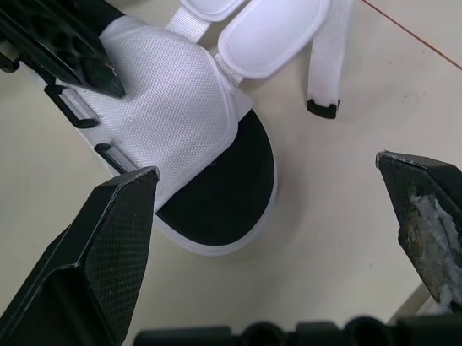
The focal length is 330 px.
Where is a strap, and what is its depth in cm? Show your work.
Location: (185, 23)
Edges: (173, 17), (203, 34)
Apparent size = √((203 − 173)² + (34 − 17)²) = 34 px
Physical size ≈ 2.1 cm
Distance = focal length × physical size ÷ apparent size = 330 × 2.1 ÷ 34 = 20.4 cm
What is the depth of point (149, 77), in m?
0.165
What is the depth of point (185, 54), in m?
0.171
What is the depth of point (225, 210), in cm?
18.2
